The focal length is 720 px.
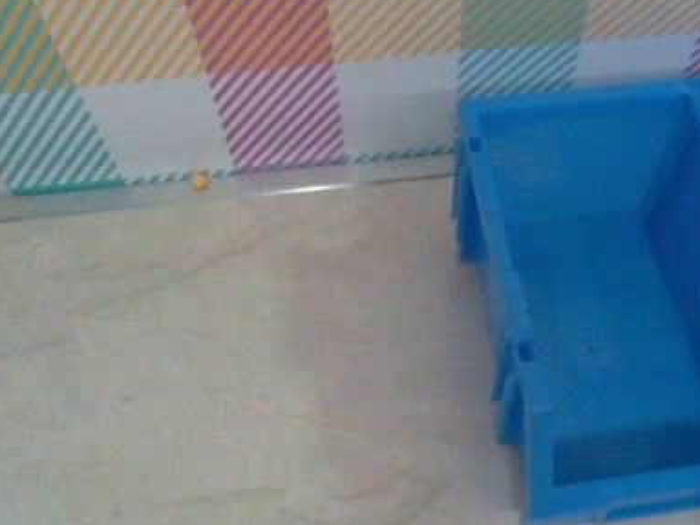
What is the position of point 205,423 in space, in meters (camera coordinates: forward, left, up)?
(0.449, 0.089, -0.100)

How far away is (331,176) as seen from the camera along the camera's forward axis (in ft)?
1.87

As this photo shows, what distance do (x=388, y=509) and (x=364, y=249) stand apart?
0.614 feet

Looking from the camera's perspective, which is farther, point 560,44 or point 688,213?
point 560,44

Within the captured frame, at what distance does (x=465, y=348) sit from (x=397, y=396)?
56 mm

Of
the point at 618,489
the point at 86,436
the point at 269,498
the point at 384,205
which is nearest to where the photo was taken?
the point at 618,489

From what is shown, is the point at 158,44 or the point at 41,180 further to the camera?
the point at 41,180

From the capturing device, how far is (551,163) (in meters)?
0.47

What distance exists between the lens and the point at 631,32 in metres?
0.51

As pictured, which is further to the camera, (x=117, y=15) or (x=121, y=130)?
(x=121, y=130)

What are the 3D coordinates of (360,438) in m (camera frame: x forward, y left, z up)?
(0.434, -0.007, -0.108)

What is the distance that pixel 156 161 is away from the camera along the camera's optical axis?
0.57 metres

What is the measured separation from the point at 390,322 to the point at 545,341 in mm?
103

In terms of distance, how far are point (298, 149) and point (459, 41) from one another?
5.86 inches

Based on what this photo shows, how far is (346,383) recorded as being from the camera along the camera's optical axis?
17.99 inches

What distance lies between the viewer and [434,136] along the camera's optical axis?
572 millimetres

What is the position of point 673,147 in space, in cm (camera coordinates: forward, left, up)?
(44.6, -20.6, 7.4)

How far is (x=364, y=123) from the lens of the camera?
55.7 centimetres

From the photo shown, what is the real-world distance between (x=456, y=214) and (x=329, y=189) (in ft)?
0.41

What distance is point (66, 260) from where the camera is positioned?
530mm

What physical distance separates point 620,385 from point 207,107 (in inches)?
13.55

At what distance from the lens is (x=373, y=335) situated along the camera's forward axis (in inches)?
18.71

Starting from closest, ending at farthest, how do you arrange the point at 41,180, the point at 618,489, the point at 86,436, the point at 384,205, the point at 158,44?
the point at 618,489
the point at 86,436
the point at 158,44
the point at 384,205
the point at 41,180
